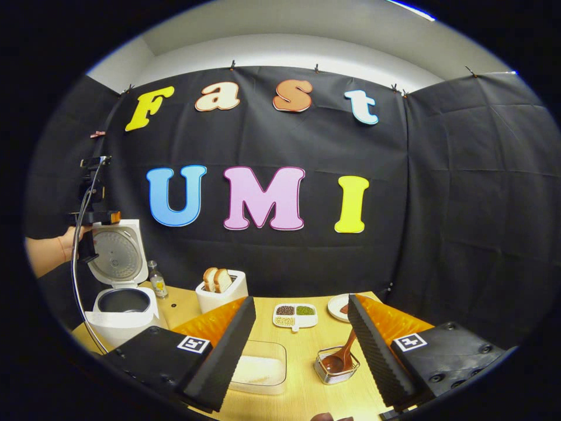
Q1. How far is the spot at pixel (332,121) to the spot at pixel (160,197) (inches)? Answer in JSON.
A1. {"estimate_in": 36.6}

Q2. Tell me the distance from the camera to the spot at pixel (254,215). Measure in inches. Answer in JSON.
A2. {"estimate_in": 32.1}

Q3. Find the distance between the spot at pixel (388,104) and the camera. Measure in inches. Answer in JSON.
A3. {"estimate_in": 31.6}

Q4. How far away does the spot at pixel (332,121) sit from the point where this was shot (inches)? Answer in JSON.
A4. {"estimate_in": 31.5}

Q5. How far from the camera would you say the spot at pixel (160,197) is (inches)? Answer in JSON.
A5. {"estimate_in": 30.7}

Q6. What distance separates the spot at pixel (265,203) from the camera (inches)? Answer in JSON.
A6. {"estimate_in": 32.0}

